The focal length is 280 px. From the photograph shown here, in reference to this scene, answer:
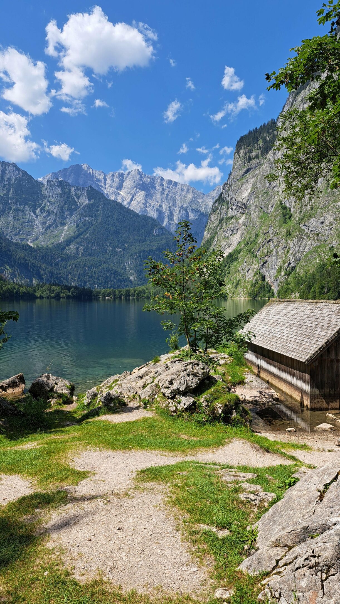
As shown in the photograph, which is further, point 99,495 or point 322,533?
point 99,495

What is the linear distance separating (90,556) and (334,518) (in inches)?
212

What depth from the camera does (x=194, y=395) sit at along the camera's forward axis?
1906cm

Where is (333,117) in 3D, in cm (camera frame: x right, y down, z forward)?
(532, -599, 926)

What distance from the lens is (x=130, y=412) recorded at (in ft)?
68.7

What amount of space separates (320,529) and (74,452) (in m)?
11.7

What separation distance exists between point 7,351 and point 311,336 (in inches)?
2291

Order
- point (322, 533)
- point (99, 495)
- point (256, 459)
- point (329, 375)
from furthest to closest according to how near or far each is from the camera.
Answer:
point (329, 375) > point (256, 459) > point (99, 495) > point (322, 533)

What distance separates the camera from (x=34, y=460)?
40.6ft

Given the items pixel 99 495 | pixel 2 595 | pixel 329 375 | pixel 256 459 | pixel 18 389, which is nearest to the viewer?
pixel 2 595

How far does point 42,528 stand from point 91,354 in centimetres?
5218

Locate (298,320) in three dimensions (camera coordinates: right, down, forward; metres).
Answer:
(11.89, 1.68, 26.23)

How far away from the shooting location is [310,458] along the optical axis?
13.8 metres

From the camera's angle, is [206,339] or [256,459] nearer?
[256,459]

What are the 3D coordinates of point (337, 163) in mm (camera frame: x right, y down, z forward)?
(5352, -4434, 9117)

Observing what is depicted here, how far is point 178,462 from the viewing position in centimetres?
1241

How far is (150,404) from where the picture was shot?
2152 centimetres

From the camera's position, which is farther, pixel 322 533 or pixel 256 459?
pixel 256 459

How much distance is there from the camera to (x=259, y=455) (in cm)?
1343

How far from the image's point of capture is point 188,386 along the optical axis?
62.5 ft

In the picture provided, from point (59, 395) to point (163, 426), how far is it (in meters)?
16.0

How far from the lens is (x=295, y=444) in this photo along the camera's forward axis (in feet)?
51.8

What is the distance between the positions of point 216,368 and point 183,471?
19.3 metres
